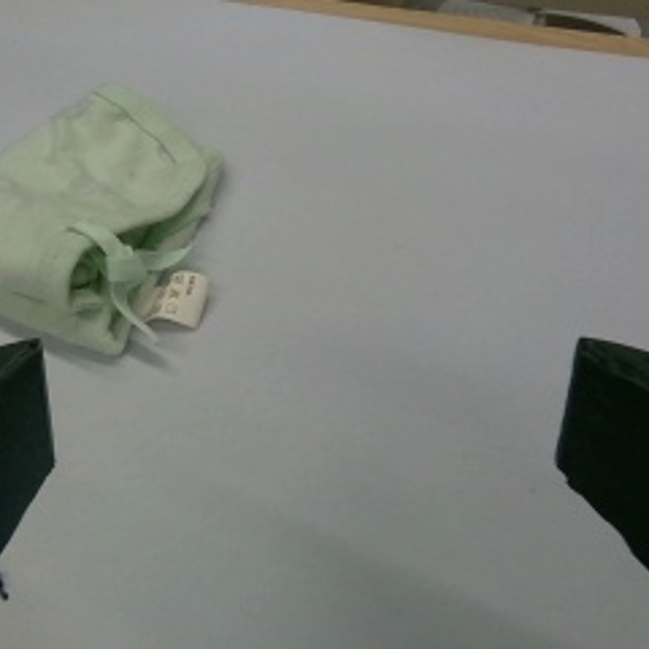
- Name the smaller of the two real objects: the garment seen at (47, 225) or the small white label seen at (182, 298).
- the small white label
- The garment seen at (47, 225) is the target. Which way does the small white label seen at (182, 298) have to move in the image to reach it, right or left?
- left
